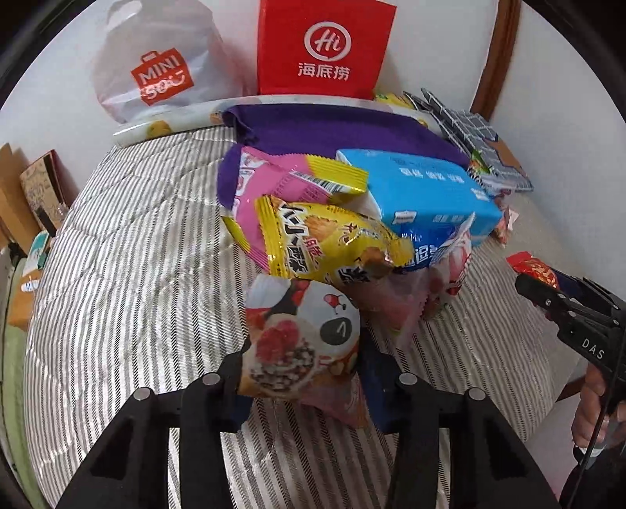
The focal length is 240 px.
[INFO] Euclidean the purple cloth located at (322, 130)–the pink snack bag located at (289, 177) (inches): 9.6
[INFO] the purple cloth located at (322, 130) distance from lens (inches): 12.7
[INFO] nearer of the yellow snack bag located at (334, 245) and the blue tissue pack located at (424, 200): yellow snack bag
